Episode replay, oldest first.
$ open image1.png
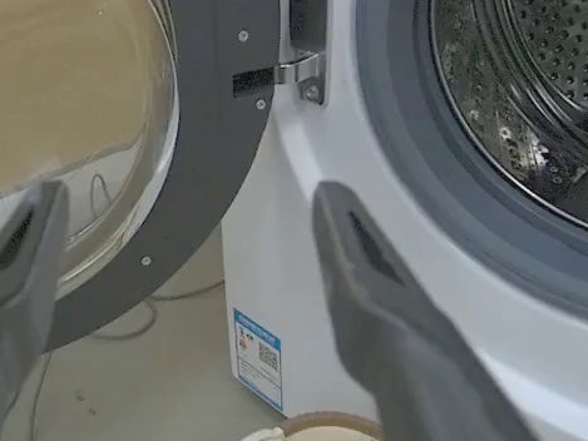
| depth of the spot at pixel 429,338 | 81 millimeters |
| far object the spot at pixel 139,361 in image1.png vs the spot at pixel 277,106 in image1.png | the spot at pixel 139,361 in image1.png |
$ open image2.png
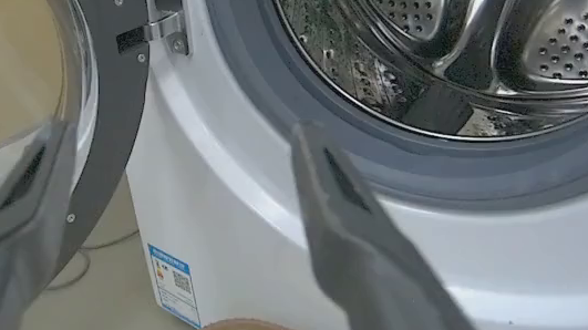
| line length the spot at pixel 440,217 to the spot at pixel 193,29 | 257 millimeters |
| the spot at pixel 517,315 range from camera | 438 millimeters |
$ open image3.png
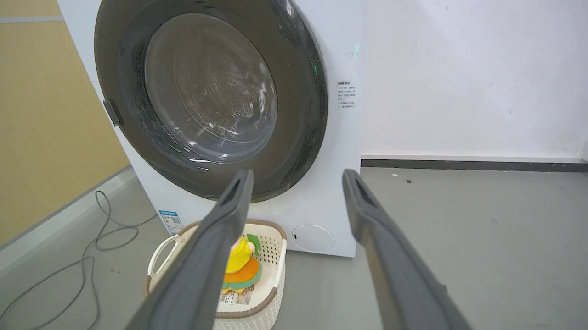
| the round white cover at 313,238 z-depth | 610 millimeters |
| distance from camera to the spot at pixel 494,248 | 618 millimeters |
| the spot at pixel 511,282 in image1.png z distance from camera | 465 millimeters |
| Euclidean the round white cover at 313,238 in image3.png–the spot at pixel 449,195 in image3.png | 581 millimeters |
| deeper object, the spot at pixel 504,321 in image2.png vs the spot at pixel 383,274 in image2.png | the spot at pixel 504,321 in image2.png |
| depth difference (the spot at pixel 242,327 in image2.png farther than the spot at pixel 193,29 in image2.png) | 83 millimeters |
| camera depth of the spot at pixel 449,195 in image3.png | 827 millimeters |
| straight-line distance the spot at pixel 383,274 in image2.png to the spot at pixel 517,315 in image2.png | 394 millimeters |
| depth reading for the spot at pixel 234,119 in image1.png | 459 millimeters |
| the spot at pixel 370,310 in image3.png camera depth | 524 millimeters |
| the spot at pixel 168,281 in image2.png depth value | 697 millimeters |
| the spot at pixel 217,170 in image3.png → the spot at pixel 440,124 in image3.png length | 847 millimeters |
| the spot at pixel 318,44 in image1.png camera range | 471 millimeters |
